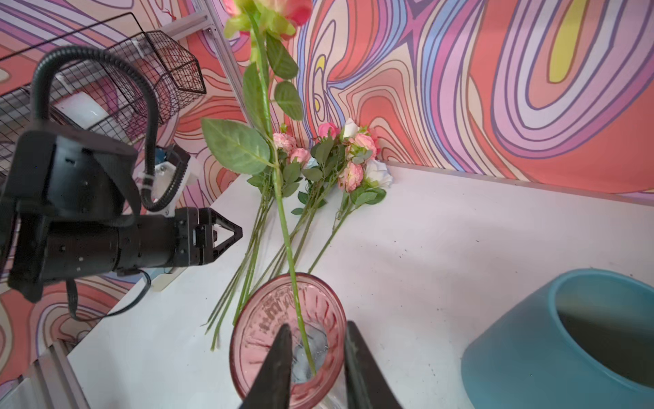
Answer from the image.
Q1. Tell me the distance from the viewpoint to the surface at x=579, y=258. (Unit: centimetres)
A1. 36.1 cm

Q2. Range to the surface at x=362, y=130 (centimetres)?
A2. 58.8 cm

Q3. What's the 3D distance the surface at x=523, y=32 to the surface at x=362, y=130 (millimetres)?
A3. 318 mm

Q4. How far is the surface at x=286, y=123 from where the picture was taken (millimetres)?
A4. 777 mm

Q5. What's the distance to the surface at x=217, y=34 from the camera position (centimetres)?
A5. 63.1 cm

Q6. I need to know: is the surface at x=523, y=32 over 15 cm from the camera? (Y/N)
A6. Y

